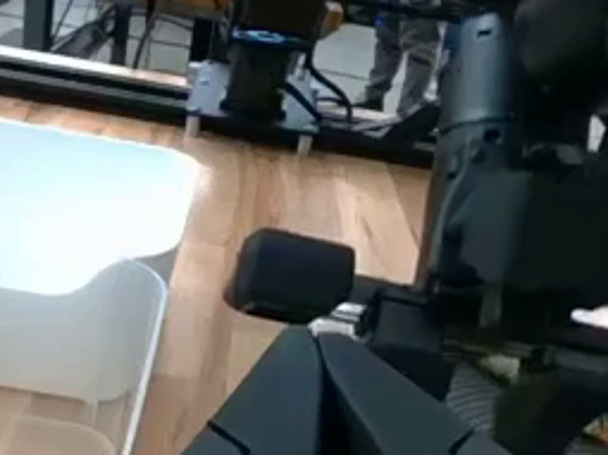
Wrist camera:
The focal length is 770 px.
<question>Find the distance between the point at <277, 284> and the camera. [cm] Round it. Don't use digits.</question>
<answer>Twenty-seven centimetres.</answer>
<question>Less than 3 centimetres from the camera: is that where the point at <296, 422> is?</question>
<answer>Nope.</answer>
<question>Now determine: the point at <280, 22> or the point at <523, 275>, which is farther from the camera?</question>
<answer>The point at <280, 22>.</answer>
<question>Find the distance between the point at <480, 279> and the camera. [cm] Round it. Don't use digits.</question>
<answer>Twenty-six centimetres.</answer>
<question>What depth would a depth sensor at the camera report for the point at <225, 310>? [cm] Round it. Don't use digits.</question>
<answer>Forty-five centimetres.</answer>
<question>What is the depth value of the point at <568, 144>? [cm] Round it. Don't use digits.</question>
<answer>Twenty-seven centimetres.</answer>
